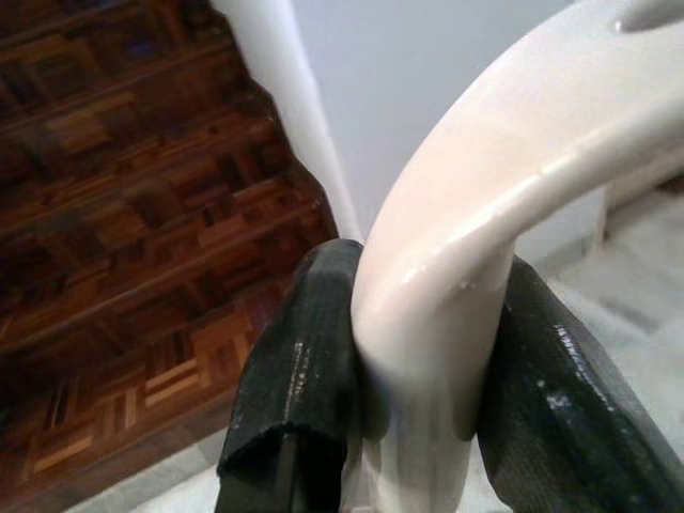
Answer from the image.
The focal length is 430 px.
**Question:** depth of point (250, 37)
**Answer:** 34.6 in.

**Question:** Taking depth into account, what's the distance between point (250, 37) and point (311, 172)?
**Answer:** 11.6 in.

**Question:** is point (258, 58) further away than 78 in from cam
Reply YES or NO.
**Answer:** NO.

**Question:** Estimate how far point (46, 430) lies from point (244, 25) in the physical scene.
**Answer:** 36.7 in.

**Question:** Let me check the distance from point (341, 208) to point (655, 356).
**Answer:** 26.8 in.

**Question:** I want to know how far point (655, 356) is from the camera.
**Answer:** 33.4 in.

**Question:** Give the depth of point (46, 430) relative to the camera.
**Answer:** 35.6 in.

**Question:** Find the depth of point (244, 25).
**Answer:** 34.6 in.

